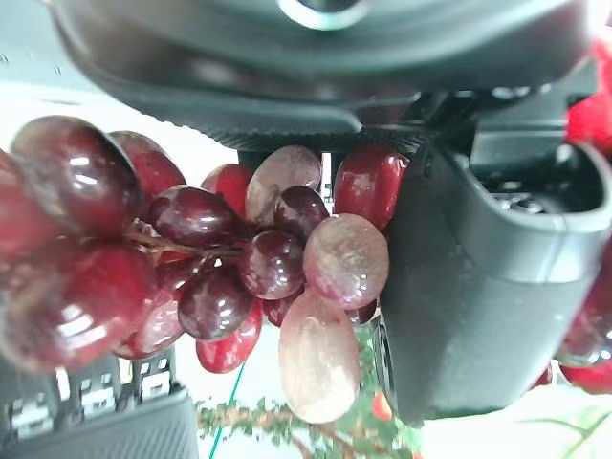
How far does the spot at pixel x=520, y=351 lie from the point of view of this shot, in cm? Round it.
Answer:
6 cm
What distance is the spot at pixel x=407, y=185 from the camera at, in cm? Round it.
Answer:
7 cm
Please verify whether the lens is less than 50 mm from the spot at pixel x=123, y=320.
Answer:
No
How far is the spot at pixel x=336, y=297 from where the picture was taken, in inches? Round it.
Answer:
3 in
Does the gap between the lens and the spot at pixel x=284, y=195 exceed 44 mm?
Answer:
Yes
